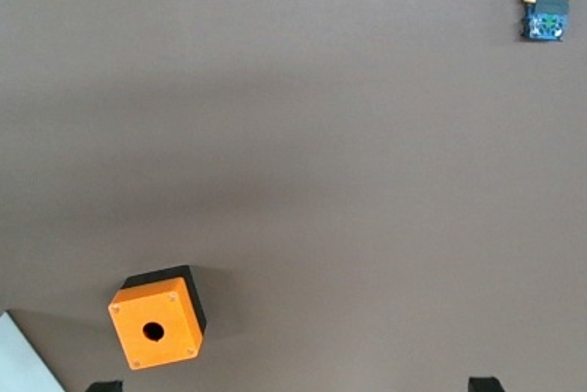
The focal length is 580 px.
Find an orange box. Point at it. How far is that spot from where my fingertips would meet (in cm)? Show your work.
Where the fingertips would meet: at (296, 389), depth: about 16.4 cm
Orange box: at (158, 318), depth: about 58.0 cm
Forward = object depth - fingertip depth = 58.0 - 16.4 = 41.6 cm
Right of the fingertips: about -16.5 cm
Down from the fingertips: about 8.1 cm
Total distance = sqrt(forward^2 + right^2 + down^2) = sqrt(41.6^2 + (-16.5)^2 + 8.1^2) = 45.5 cm
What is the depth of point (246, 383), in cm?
67.9
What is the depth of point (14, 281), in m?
0.63
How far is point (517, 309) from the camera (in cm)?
66.4
